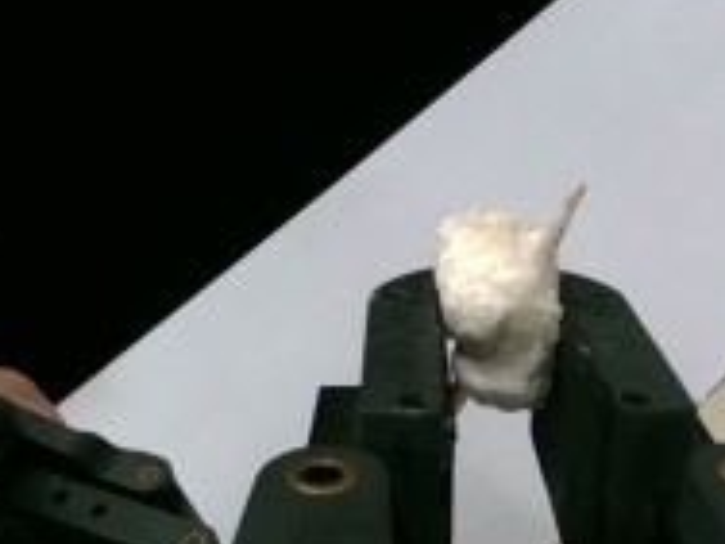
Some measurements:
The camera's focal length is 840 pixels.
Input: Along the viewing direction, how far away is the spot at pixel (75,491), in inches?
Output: Roughly 7.2in.
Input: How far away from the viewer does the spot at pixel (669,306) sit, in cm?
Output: The camera is 28.0cm from the spot at pixel (669,306).
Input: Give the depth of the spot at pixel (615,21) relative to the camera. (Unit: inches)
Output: Estimated at 18.8in.
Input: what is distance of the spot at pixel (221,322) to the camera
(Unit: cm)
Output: Somewhere near 46.5cm.
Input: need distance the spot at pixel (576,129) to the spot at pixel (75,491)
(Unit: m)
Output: The distance is about 0.305m.
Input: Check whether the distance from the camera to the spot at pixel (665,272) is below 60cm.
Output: yes
